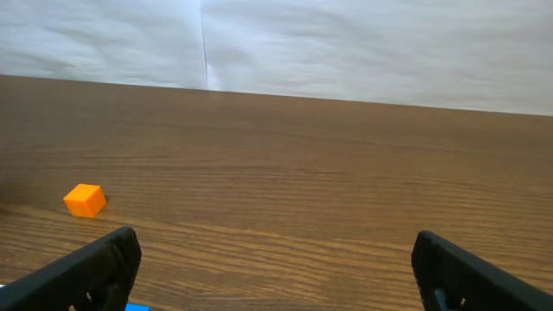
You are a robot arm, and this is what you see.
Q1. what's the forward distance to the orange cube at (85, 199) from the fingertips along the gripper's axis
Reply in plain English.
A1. To be level with the orange cube at (85, 199), the gripper must still advance 17.5 centimeters.

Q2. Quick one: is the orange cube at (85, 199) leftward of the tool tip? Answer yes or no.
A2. yes

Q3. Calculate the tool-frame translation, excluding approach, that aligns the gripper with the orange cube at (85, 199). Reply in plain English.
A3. To line the gripper up with the orange cube at (85, 199) in its own frame, it should move 21.4 centimeters left and 11.3 centimeters down.

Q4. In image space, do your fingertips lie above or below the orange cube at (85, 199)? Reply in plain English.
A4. The fingertips appear below the orange cube at (85, 199) in the picture.

